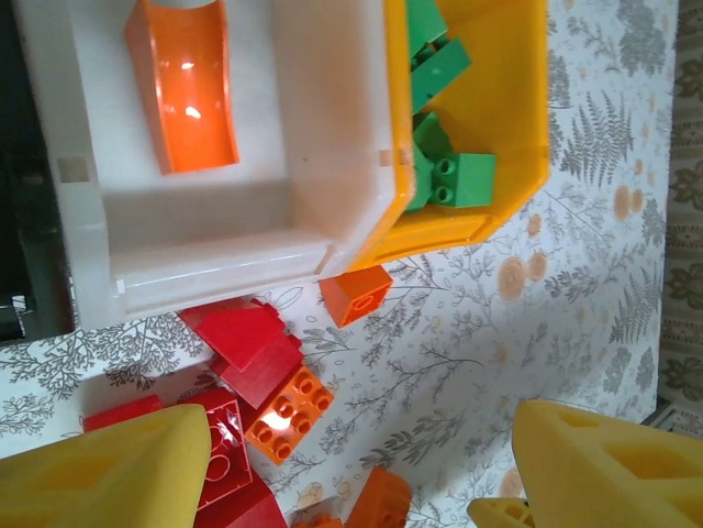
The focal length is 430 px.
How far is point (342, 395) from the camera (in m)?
0.276
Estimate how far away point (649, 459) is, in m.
0.070
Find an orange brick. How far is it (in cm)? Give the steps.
Position in the image: (355, 295)
Edge pixels: (325, 307), (389, 275)
Size in pixels = sqrt((389 - 325)^2 + (307 - 275)^2) = 72 px
True size ≈ 4.3 cm
Depth = focal length * true size / size in pixels = 430 * 4.3 / 72 = 25.7 cm
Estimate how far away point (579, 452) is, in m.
0.068
